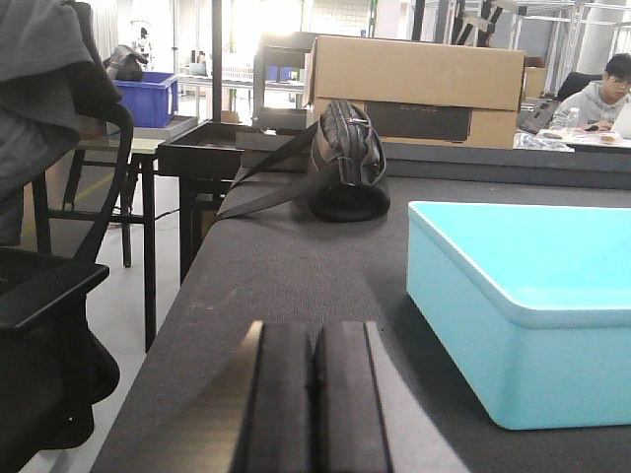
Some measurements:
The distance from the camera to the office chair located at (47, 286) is 81.4 cm.
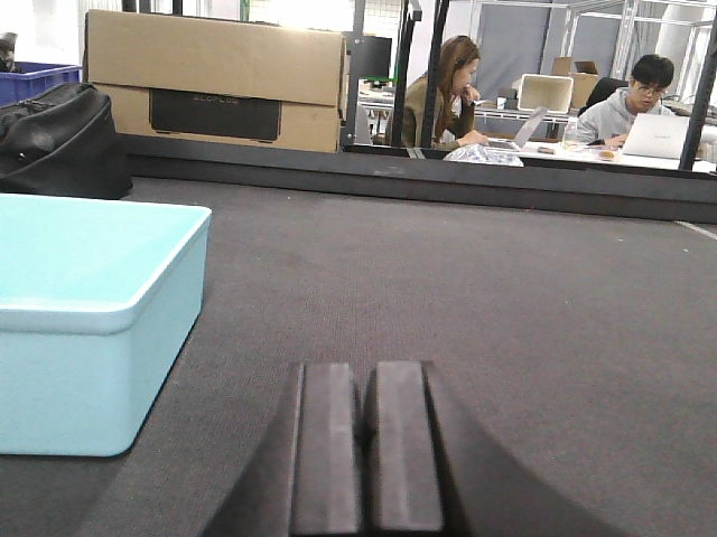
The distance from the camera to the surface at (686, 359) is 52.4 cm.
